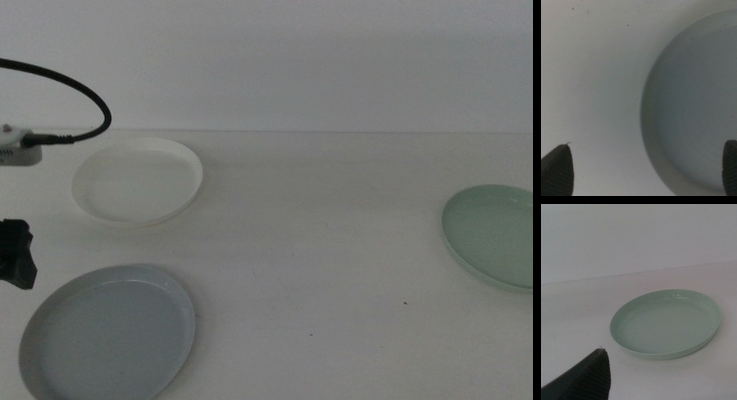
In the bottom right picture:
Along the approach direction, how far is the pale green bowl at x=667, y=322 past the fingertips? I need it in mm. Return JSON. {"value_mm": 292}
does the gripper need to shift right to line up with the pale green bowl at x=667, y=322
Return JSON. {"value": false}
